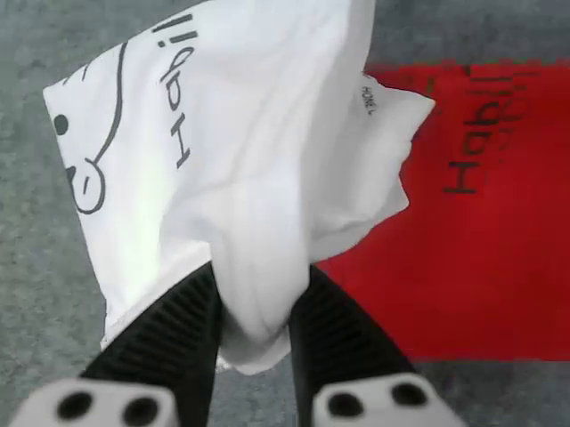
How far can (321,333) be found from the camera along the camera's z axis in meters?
0.10

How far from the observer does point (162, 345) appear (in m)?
0.09

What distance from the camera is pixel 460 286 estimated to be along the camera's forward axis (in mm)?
209

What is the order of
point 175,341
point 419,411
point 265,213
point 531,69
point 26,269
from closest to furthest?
point 419,411, point 175,341, point 265,213, point 531,69, point 26,269

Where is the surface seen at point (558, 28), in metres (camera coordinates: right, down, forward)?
(0.142, -0.092, 0.205)

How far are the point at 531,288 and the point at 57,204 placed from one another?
10.00 inches

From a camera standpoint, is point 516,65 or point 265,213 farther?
point 516,65

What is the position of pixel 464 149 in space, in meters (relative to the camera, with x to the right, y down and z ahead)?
(0.090, -0.029, 0.198)

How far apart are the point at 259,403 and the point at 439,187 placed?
0.16 meters

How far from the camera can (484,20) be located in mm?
204

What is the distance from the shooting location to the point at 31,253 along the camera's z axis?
0.23 m

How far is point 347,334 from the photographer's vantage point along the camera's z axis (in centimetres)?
9.4

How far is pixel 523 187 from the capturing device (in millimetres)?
201

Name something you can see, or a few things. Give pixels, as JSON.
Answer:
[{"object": "white shirt", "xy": [223, 151]}]

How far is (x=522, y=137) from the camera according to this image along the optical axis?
195mm

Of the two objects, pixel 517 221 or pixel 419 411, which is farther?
pixel 517 221

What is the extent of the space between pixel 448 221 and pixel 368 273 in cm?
4.8

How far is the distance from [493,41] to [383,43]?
5.6cm
